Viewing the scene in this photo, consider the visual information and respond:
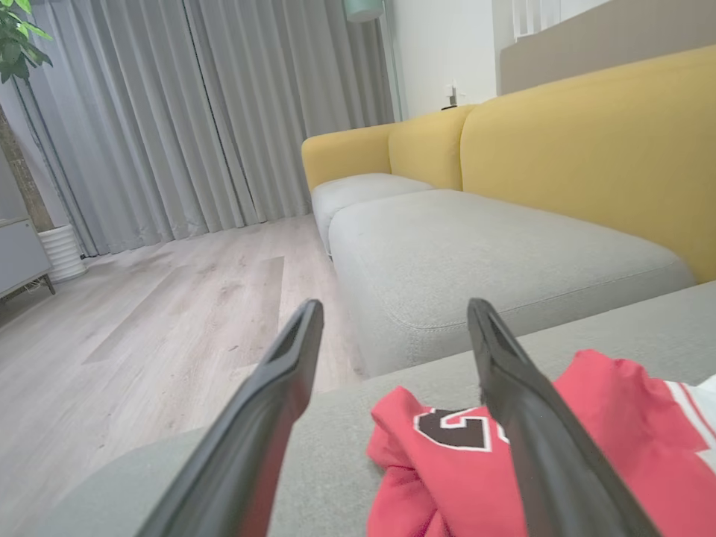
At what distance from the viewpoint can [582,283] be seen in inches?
21.40

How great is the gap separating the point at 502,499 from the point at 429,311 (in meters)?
0.40

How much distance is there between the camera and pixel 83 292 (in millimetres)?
2334

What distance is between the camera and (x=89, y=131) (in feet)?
10.33

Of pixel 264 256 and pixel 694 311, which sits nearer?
pixel 694 311

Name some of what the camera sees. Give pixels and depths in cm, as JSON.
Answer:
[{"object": "yellow sofa", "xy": [663, 149], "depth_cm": 63.4}, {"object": "garment", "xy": [635, 438], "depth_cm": 19.7}]

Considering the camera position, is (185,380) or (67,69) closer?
(185,380)

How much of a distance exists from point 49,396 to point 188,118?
105.11 inches

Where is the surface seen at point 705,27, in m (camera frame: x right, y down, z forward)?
(0.821, -0.578, 0.763)

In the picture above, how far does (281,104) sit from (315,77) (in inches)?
15.33

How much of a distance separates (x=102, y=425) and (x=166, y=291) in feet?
3.69

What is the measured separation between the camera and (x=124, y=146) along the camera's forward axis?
127.61 inches

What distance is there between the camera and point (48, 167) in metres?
3.18

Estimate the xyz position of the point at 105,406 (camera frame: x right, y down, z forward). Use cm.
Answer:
(-74.2, 40.7, 110.5)

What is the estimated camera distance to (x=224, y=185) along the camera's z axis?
3451 mm

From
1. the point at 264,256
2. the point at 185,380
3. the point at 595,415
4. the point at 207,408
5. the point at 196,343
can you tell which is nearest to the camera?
the point at 595,415

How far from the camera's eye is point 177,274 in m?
2.34

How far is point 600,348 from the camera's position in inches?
12.66
